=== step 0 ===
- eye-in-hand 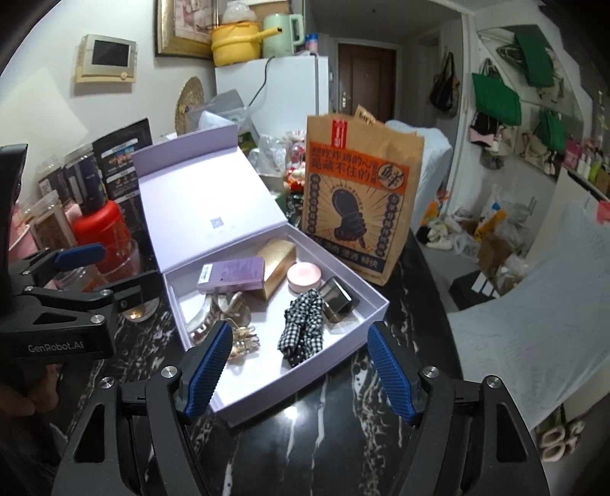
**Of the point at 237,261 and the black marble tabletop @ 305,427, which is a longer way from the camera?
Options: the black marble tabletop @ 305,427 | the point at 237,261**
the point at 237,261

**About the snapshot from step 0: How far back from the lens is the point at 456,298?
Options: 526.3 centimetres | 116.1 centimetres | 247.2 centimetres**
116.1 centimetres

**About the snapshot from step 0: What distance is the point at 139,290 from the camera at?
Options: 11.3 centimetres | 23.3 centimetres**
11.3 centimetres

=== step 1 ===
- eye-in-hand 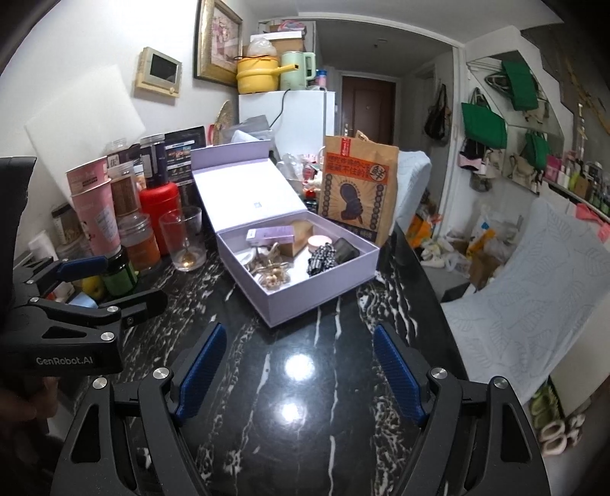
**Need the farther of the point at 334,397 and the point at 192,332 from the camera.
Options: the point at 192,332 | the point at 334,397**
the point at 192,332

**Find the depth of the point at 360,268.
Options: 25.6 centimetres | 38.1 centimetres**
38.1 centimetres

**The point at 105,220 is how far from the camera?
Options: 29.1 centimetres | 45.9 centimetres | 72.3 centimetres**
29.1 centimetres

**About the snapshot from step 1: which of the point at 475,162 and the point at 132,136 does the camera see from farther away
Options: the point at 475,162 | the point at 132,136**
the point at 475,162

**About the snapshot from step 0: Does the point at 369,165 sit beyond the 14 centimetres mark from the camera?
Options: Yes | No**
Yes

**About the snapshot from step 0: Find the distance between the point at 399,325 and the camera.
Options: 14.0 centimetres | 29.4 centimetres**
29.4 centimetres

